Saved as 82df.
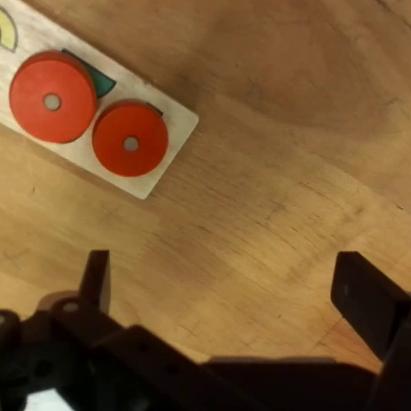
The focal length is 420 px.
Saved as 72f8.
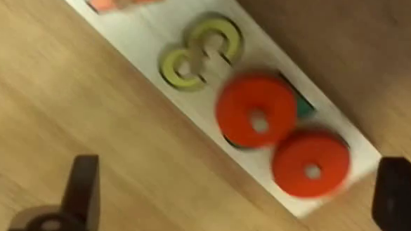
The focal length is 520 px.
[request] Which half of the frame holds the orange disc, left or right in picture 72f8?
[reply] Right
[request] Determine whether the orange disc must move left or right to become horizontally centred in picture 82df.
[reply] Right
